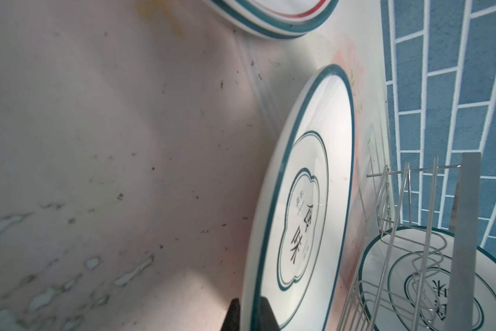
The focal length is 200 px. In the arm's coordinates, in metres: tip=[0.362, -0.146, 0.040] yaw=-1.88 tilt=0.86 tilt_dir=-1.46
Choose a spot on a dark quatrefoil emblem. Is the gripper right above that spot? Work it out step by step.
Dark quatrefoil emblem: pixel (310, 197)
Spot straight below the gripper: (208, 281)
Gap right in the picture ~ 0.087 m
Gap up in the picture ~ 0.036 m
Picture right, in the arm's axes = (cos(yaw), sin(yaw)) = (cos(-1.88), sin(-1.88)) = (-0.304, -0.953)
Picture up, in the arm's axes = (-sin(yaw), cos(yaw)) = (0.953, -0.304)
Move = gap right * picture right + gap up * picture up = 0.087 * (-0.304, -0.953) + 0.036 * (0.953, -0.304) = (0.008, -0.094) m
New position = tip + move = (0.362, -0.146) + (0.008, -0.094) = (0.370, -0.240) m
Length of the move = sqrt(0.008**2 + (-0.094)**2) = 0.094 m
Lined up (within 0.02 m)? 0.094 >= 0.02, so no
